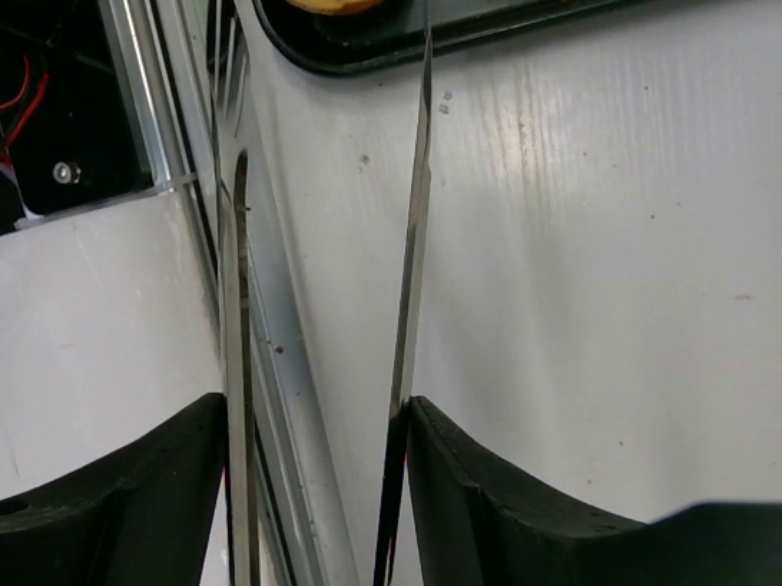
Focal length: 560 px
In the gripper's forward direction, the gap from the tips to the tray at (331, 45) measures 15.7cm.
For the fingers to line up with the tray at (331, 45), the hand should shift 0.3cm to the right.
